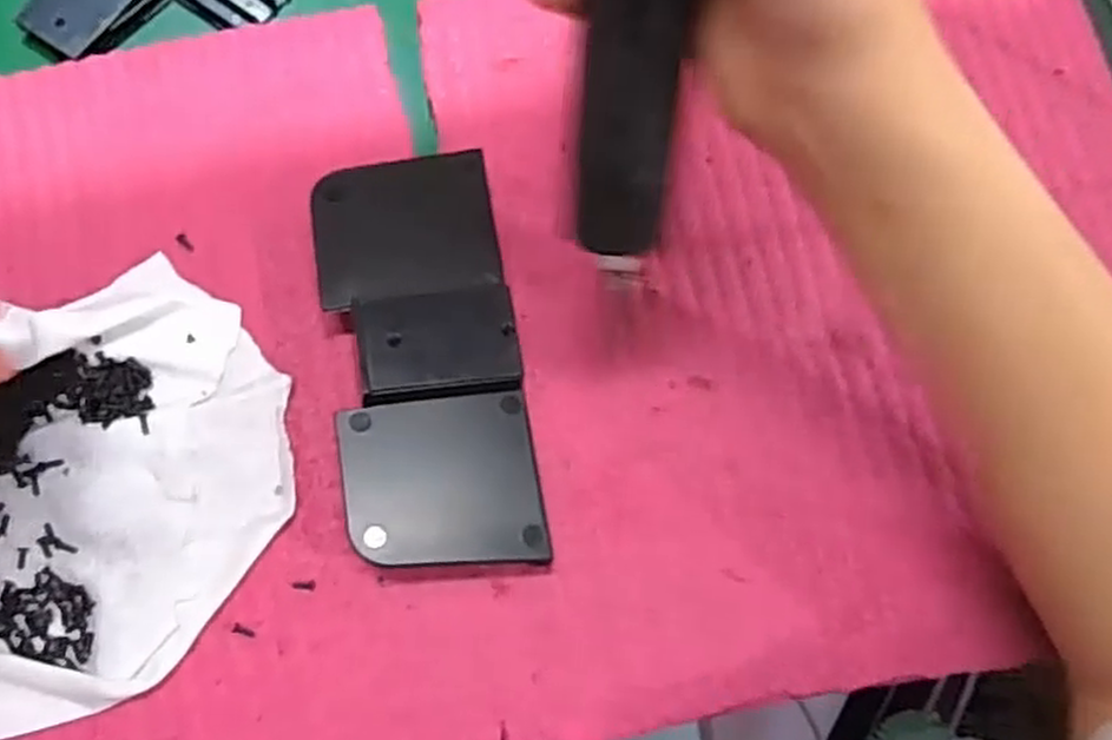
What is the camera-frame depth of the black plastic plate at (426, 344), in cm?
32.7
